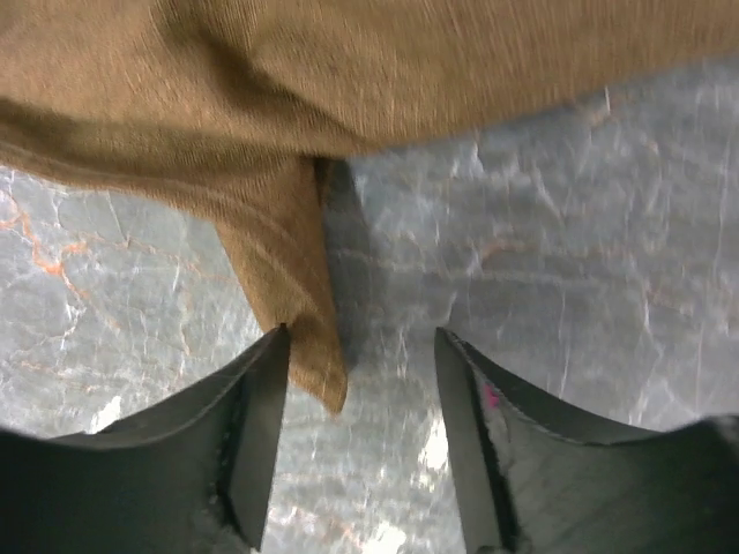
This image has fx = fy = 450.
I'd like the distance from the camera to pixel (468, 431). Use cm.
about 10.6 cm

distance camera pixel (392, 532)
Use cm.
about 17.4 cm

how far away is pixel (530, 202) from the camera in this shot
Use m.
about 0.140 m

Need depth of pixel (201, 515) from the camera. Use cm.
about 7.2 cm

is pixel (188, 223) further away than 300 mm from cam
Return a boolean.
false

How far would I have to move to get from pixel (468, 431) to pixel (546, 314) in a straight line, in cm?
about 5.7 cm

